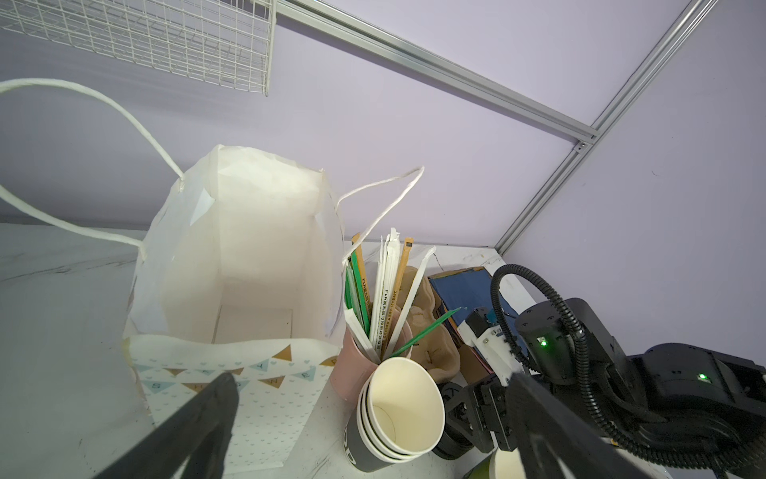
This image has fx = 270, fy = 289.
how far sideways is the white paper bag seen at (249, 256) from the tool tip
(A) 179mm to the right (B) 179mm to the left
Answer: B
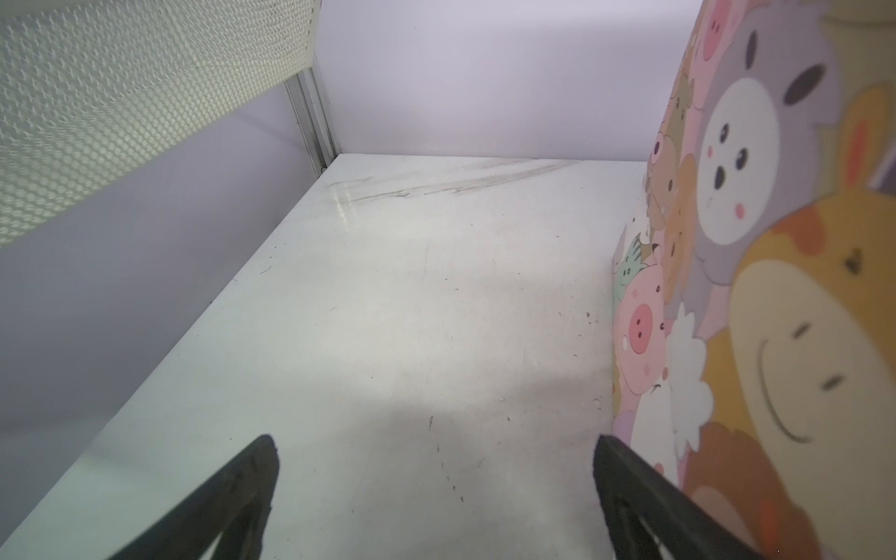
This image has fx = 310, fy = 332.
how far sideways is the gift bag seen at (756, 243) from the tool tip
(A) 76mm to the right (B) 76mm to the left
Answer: A
